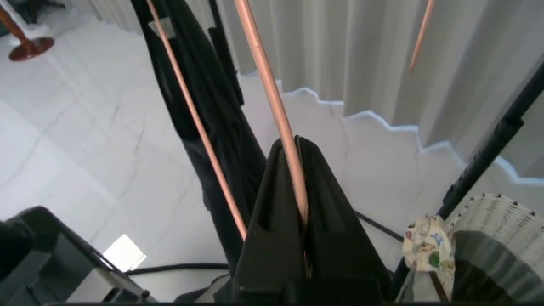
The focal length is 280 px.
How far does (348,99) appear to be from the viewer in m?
1.400

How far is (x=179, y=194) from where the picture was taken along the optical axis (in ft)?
4.293

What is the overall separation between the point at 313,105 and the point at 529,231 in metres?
1.100

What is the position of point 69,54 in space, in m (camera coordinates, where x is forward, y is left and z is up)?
(2.360, 1.741, 0.855)

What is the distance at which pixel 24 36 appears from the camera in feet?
8.521

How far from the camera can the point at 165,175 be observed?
4.569 ft

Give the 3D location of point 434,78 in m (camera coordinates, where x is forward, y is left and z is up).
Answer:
(1.100, -0.670, 0.302)

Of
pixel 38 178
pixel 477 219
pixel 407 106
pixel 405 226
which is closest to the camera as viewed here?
pixel 477 219

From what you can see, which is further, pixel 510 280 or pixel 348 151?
pixel 348 151

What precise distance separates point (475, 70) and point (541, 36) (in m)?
0.193

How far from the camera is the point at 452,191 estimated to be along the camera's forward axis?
2.023 ft

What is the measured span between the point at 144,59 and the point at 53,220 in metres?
1.916

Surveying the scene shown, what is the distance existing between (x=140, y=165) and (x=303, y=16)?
1.123 metres

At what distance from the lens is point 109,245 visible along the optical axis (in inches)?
47.07

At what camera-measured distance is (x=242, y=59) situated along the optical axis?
5.706ft

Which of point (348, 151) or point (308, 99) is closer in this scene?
point (348, 151)

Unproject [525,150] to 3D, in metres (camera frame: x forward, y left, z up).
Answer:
(1.055, -1.002, 0.012)

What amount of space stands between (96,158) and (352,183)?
1.391 m

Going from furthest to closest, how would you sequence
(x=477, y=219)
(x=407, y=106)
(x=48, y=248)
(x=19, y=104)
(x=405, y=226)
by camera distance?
(x=19, y=104), (x=407, y=106), (x=405, y=226), (x=477, y=219), (x=48, y=248)

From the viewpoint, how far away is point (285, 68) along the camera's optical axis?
154.8 cm

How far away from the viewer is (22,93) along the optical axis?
2108 millimetres

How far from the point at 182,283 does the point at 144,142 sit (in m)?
0.847

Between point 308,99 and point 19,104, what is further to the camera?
point 19,104
